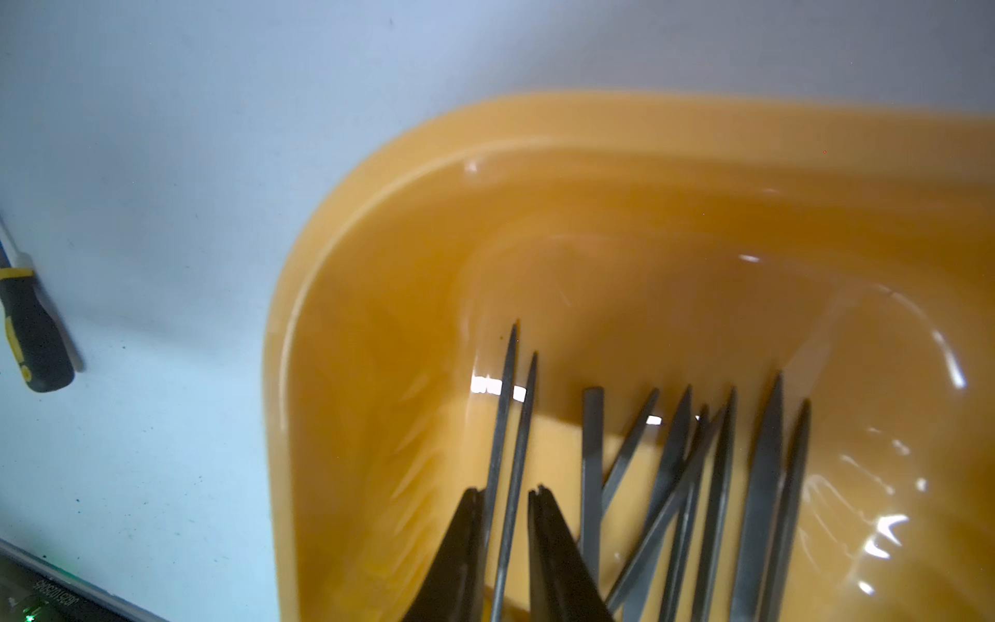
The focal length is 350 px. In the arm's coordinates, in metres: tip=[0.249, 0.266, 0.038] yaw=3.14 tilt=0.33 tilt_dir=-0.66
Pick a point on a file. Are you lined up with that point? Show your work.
File: pixel (517, 469)
Where the gripper would land: (521, 443)
Offset right in the picture ~ -0.001 m
Offset up in the picture ~ -0.010 m
Picture right, in the arm's axes = (cos(yaw), sin(yaw)) = (cos(3.14), sin(3.14)) = (-1.000, 0.002)
Picture up, in the arm's axes = (-sin(yaw), cos(yaw)) = (-0.002, -1.000)
Move = offset right * picture right + offset up * picture up = -0.001 * (-1.000, 0.002) + (-0.010) * (-0.002, -1.000) = (0.001, 0.010) m
New position = tip + move = (0.249, 0.266) + (0.001, 0.010) = (0.250, 0.276) m
Distance to move = sqrt(0.001**2 + 0.010**2) = 0.010 m
Lined up (within 0.02 m)? 0.010 < 0.02, so yes
